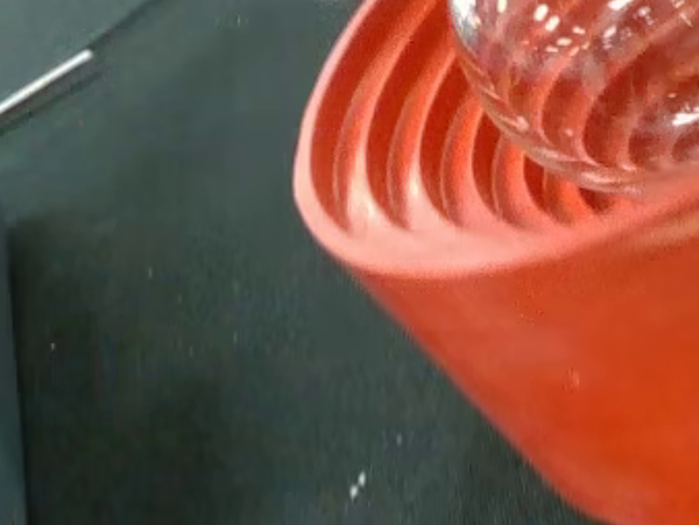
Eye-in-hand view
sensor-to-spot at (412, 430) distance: 19.0 cm
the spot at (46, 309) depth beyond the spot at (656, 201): 19.7 cm
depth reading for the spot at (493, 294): 12.1 cm
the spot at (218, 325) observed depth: 25.0 cm
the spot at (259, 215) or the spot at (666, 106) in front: The spot at (666, 106)
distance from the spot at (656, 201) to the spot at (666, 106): 3.4 cm
